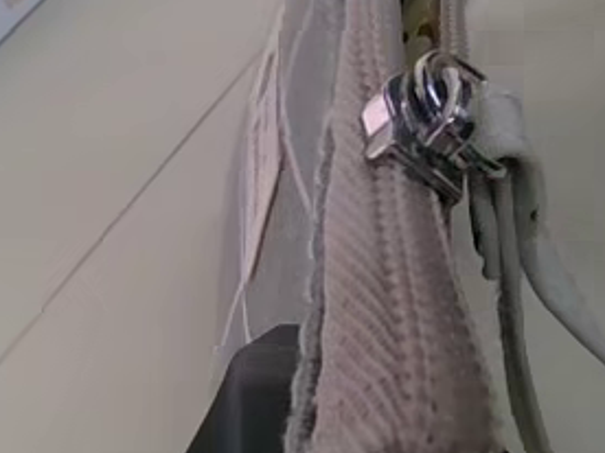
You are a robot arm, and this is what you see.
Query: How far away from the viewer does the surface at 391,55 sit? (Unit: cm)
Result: 8.6 cm
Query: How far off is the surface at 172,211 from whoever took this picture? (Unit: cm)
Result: 29.3 cm
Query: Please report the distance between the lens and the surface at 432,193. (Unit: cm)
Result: 7.1 cm
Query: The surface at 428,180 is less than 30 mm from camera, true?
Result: no
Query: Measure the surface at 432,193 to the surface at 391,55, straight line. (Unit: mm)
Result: 20 mm
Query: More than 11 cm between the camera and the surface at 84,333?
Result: yes
